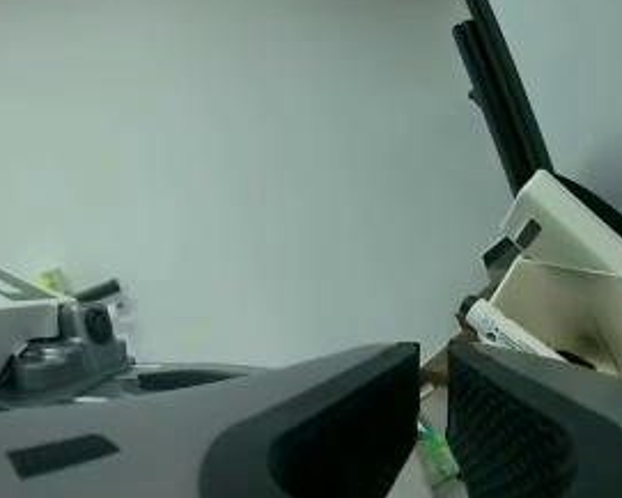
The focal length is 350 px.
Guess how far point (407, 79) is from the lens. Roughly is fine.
1.8m

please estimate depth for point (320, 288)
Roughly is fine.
1.5m

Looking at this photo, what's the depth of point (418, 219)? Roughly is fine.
1.8m

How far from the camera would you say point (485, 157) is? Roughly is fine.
2.0m

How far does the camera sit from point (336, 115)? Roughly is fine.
1.6m

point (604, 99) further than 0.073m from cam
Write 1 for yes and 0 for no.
1

